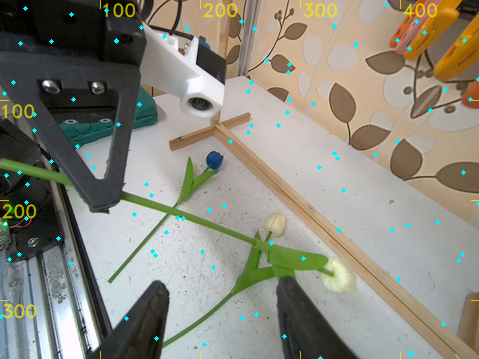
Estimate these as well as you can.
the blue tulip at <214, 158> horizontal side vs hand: left
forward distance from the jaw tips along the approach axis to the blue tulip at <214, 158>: 389 millimetres
